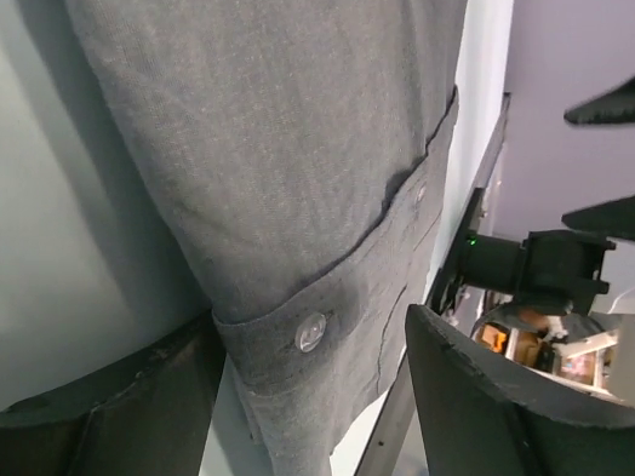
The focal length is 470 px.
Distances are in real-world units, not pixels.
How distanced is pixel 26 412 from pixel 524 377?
0.273ft

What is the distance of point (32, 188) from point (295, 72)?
0.062 m

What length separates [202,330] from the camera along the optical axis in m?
0.129

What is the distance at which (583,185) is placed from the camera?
2.523 feet

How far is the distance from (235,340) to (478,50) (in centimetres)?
42.6

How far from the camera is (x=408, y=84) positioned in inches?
7.03

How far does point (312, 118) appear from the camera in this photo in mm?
125

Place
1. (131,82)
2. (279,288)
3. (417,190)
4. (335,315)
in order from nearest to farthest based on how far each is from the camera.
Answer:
1. (131,82)
2. (279,288)
3. (335,315)
4. (417,190)

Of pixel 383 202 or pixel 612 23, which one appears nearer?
pixel 383 202

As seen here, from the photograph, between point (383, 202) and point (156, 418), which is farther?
point (383, 202)

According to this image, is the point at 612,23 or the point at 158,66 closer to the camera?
the point at 158,66

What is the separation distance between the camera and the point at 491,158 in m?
0.668

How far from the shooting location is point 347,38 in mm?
133

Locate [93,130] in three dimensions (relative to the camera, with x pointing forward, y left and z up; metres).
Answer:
(0.096, 0.045, 0.022)

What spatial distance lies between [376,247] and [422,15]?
0.087 metres

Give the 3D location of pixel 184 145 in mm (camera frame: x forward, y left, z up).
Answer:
(89, 25, 17)

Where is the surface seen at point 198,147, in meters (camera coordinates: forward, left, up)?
(0.091, 0.023, 0.018)

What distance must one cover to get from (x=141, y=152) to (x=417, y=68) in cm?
12.8

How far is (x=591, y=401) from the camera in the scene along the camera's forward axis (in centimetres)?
7.4

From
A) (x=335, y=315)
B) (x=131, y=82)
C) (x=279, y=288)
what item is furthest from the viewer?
(x=335, y=315)

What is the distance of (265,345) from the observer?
0.418 ft

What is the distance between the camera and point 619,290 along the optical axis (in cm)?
46.5

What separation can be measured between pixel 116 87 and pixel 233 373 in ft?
0.349
